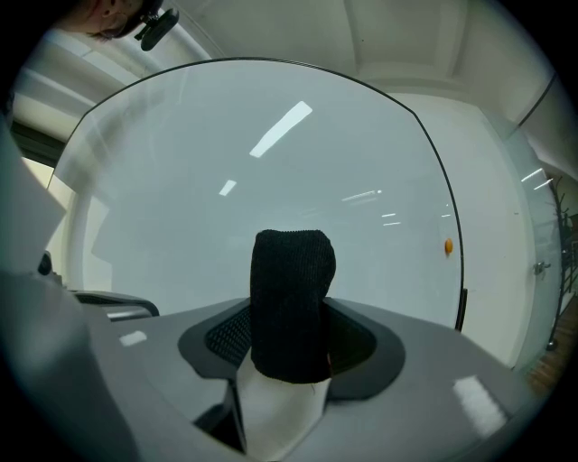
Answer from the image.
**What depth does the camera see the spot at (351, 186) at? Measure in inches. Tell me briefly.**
The estimated depth of the spot at (351, 186) from the camera is 16.6 in.

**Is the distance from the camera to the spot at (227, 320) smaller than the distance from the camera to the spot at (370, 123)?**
Yes.

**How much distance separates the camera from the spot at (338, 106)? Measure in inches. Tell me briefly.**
In this image, the depth of the spot at (338, 106) is roughly 16.8 in.

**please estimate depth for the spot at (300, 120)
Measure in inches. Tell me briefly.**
Relative to the camera, the spot at (300, 120) sits at a depth of 16.2 in.

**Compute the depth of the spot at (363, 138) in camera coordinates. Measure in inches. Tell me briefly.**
In this image, the depth of the spot at (363, 138) is roughly 16.8 in.

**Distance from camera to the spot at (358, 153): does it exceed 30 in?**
No.

